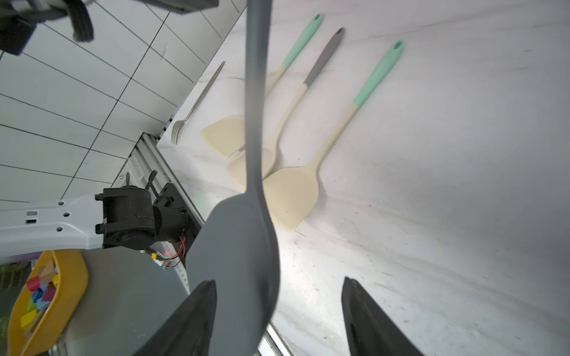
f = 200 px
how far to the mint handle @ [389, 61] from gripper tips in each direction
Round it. Right: 17 centimeters; up: 10 centimeters; forward: 28 centimeters
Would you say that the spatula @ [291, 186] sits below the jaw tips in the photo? No
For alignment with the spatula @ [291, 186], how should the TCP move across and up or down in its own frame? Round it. Right: 2 centimeters; down: 6 centimeters
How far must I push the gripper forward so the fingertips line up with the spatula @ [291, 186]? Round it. Approx. 21 centimeters
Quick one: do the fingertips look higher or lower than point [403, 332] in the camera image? Higher
